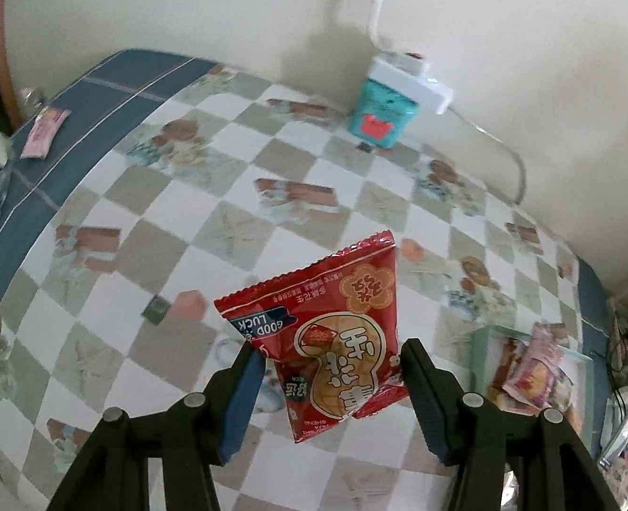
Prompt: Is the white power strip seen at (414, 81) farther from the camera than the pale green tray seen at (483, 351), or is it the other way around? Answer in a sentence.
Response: Comparing how far the white power strip seen at (414, 81) and the pale green tray seen at (483, 351) are from the camera, the farther is the white power strip.

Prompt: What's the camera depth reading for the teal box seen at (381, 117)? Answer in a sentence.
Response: By my estimate, the teal box seen at (381, 117) is 36.2 cm from the camera.

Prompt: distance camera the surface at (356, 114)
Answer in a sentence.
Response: In this image, the depth of the surface at (356, 114) is roughly 38.0 cm.

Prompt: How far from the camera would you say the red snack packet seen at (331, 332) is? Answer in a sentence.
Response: The distance from the camera to the red snack packet seen at (331, 332) comes out to 10.4 cm.

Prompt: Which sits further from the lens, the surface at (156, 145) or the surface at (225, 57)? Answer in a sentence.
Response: In this photo, of the surface at (225, 57) and the surface at (156, 145), the more distant one is the surface at (225, 57).

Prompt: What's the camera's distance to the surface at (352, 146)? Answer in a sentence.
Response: Relative to the camera, the surface at (352, 146) sits at a depth of 39.4 cm.

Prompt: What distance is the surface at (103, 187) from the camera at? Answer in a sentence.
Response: The distance between the lens and the surface at (103, 187) is 26.8 cm.

